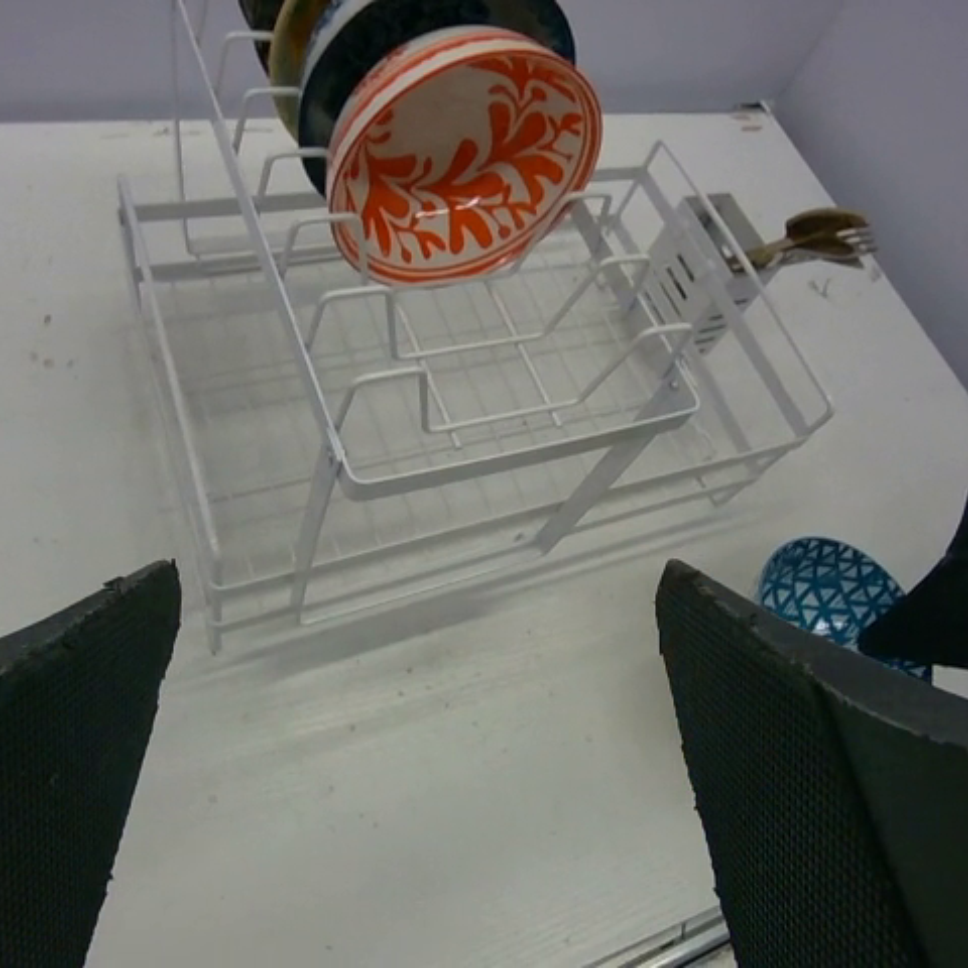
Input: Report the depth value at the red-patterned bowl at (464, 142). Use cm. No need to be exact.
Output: Looking through the camera, the red-patterned bowl at (464, 142) is about 35 cm away.
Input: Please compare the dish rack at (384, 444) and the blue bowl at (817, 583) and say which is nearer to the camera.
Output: The dish rack at (384, 444) and the blue bowl at (817, 583) differ in depth, and the closer of them is the blue bowl.
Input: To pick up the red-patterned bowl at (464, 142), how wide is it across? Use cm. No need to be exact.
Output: From the image, the width of the red-patterned bowl at (464, 142) is estimated at 11 cm.
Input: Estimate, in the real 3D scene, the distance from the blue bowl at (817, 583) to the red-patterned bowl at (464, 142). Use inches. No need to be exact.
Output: Taking depth into account, the blue bowl at (817, 583) and the red-patterned bowl at (464, 142) are 13 in apart.
